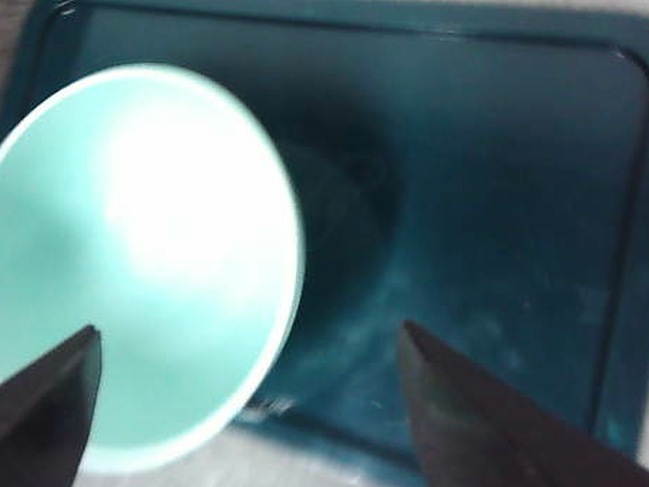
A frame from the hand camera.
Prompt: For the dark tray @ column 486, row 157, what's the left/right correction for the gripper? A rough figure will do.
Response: Estimate: 8 centimetres right.

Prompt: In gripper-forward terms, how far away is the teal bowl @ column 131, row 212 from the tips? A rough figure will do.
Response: It's 13 centimetres.

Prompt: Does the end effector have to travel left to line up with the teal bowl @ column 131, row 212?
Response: yes

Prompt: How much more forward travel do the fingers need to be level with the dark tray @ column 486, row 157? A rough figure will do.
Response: 10 centimetres ahead.

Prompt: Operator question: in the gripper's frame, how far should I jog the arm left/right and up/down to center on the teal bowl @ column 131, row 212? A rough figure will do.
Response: Move 5 centimetres left and 3 centimetres down.

